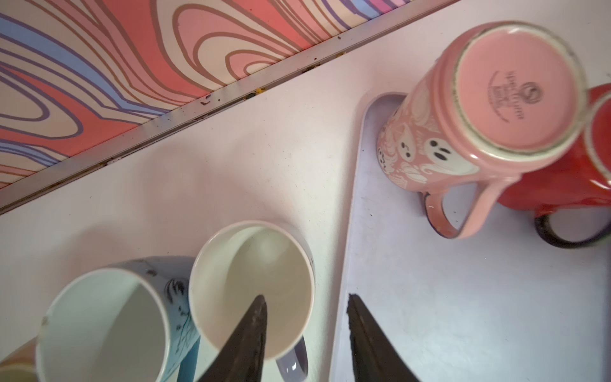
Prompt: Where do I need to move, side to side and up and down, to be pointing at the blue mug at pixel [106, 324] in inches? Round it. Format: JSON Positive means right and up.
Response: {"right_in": -6, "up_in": -3}

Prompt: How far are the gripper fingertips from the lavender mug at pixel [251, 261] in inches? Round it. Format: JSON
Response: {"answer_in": 6}

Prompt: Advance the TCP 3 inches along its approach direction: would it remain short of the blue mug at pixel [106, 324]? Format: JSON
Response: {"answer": false}

